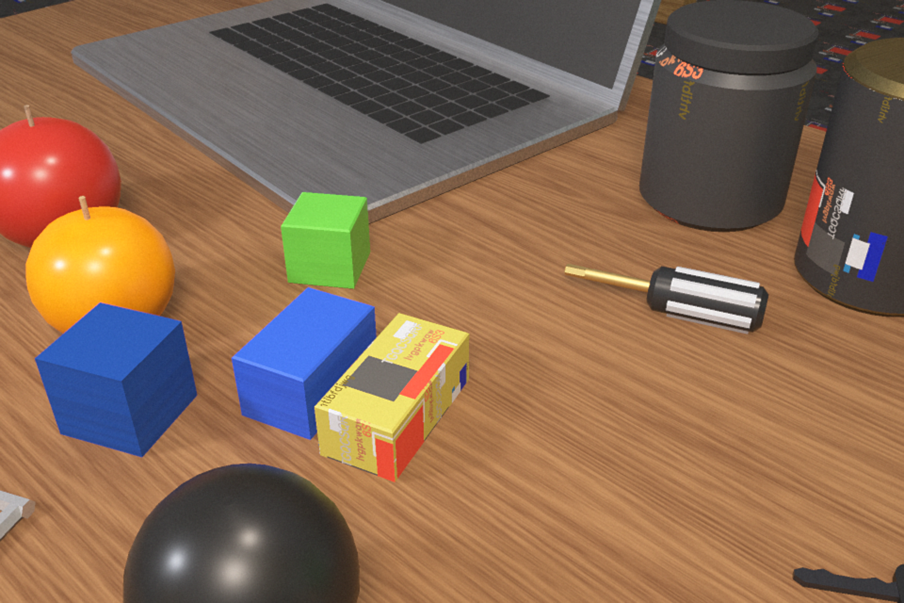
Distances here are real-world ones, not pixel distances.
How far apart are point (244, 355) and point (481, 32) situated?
40.3 centimetres

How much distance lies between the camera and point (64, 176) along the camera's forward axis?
0.439 m

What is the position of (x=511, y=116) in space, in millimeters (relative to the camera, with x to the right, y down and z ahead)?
(38, -119, 583)

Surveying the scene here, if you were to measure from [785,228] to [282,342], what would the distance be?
0.286 metres

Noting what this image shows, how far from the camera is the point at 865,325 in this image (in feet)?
1.380

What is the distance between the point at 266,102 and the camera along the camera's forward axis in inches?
23.72

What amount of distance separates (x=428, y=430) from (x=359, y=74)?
14.05 inches

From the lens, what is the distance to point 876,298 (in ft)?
1.370

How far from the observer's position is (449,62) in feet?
2.159

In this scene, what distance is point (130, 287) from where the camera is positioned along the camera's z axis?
0.383 m

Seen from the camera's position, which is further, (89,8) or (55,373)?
(89,8)

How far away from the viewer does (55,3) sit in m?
2.819

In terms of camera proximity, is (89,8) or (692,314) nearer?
(692,314)

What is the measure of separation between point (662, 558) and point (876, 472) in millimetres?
97

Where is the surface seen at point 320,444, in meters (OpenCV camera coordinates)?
(-0.050, 0.054, 0.348)

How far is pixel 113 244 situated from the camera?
0.381 meters

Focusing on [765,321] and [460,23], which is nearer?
[765,321]
